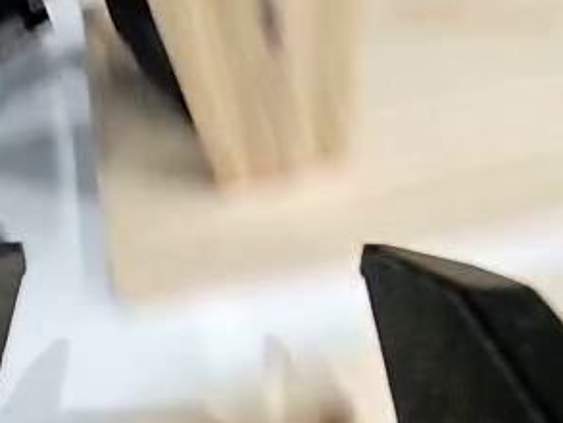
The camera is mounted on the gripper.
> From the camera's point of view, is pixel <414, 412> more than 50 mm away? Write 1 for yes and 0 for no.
1
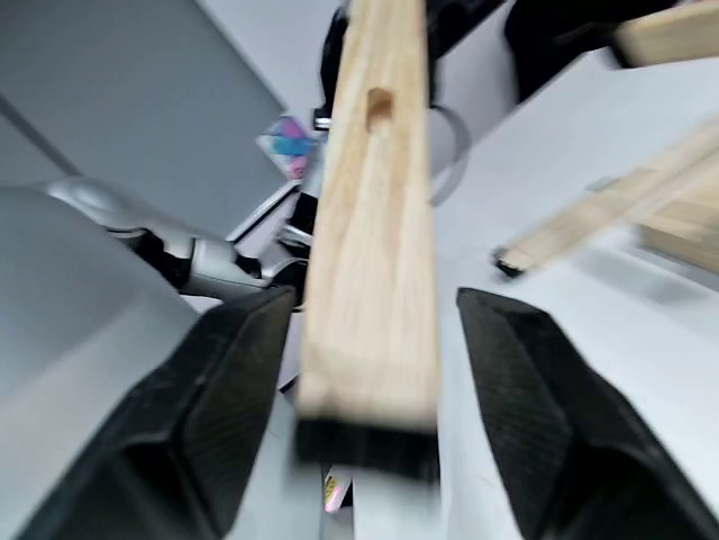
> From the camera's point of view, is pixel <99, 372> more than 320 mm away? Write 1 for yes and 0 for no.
0
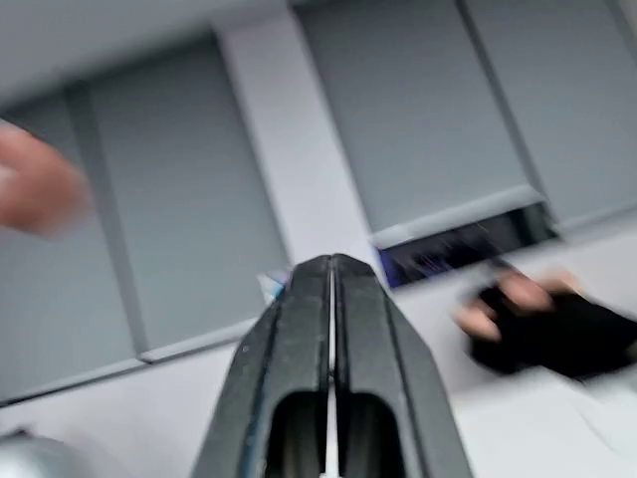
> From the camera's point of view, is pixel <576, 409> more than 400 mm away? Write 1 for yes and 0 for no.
1
